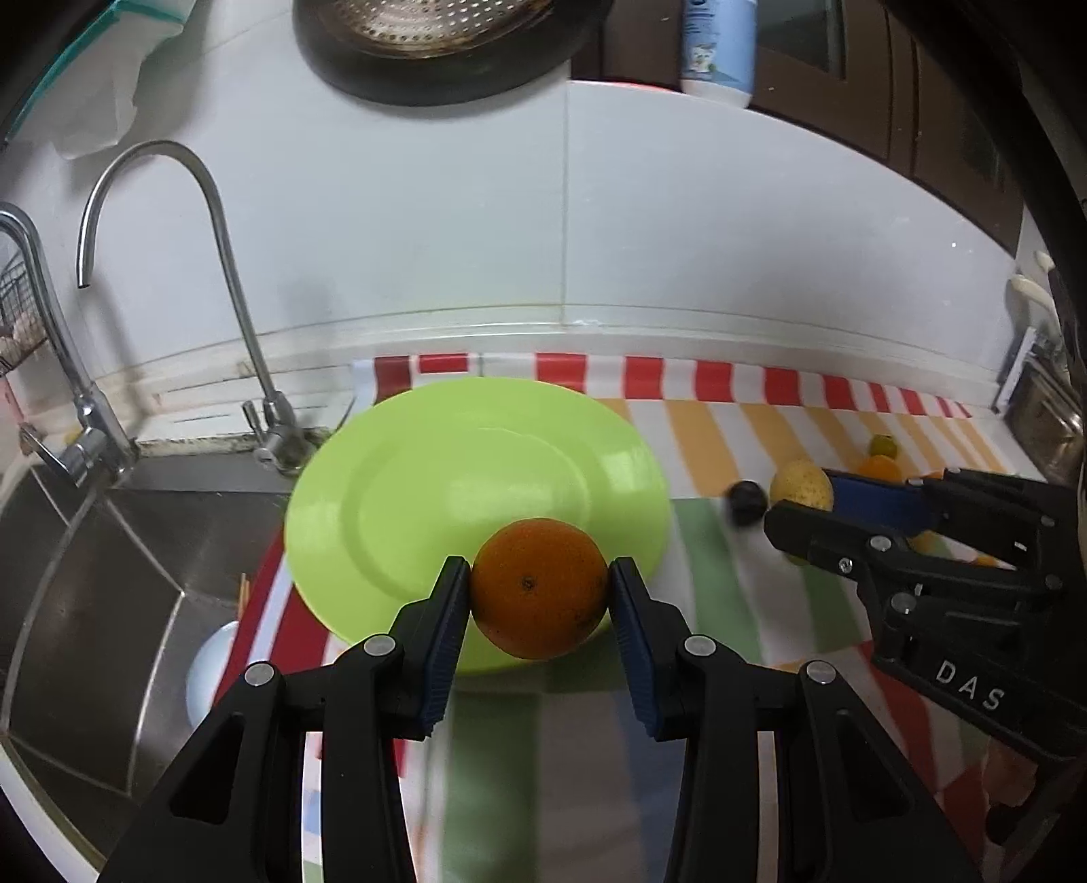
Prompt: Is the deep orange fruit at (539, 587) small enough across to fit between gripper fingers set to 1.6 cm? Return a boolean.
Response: False

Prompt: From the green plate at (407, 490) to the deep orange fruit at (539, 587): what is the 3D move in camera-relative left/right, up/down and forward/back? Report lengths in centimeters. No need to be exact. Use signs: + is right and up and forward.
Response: [8, -2, -14]

